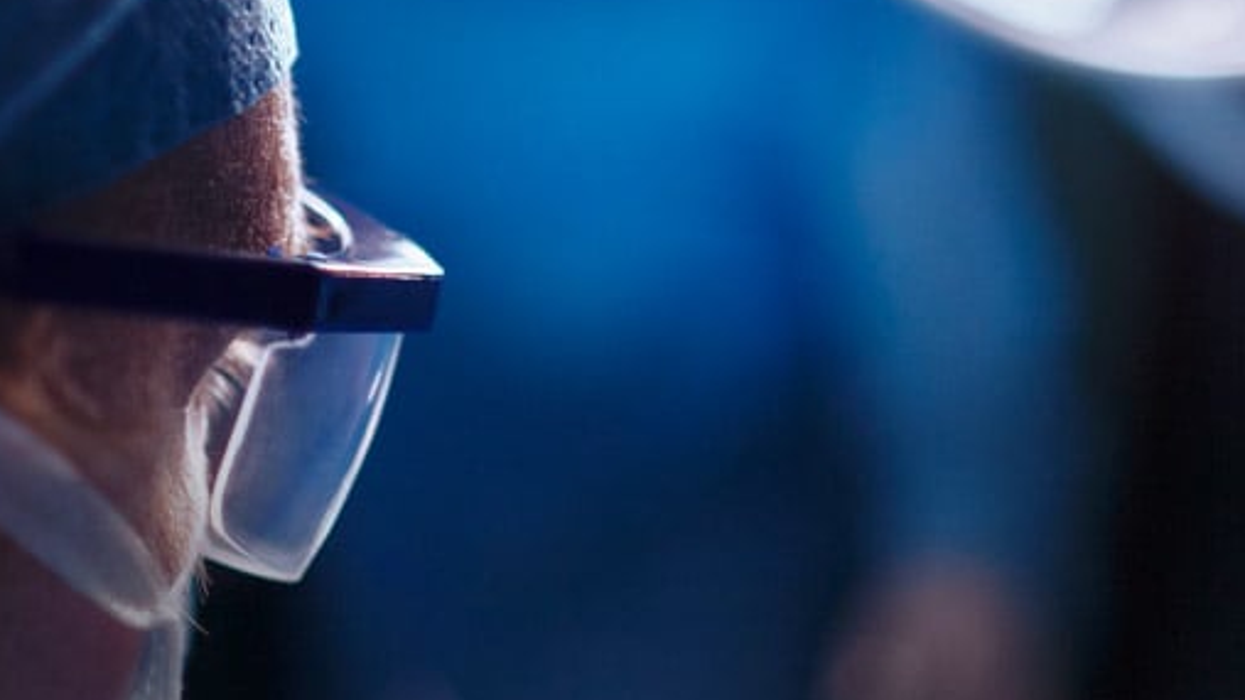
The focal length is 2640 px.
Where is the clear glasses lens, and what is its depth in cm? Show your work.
Pixel: (293, 448)
Endpoints: (241, 571), (342, 335)
Size in pixels = √((342 - 241)² + (571 - 335)²) = 257 px
True size ≈ 3.3 cm
Distance from the camera = focal length · true size / size in pixels = 2640 · 3.3 / 257 = 33.9 cm
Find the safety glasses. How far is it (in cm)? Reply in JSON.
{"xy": [261, 367], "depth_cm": 33.0}
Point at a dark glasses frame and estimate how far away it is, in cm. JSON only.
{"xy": [175, 278], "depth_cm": 27.8}
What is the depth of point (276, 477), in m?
0.35
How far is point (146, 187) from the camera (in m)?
0.29
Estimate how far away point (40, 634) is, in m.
0.30
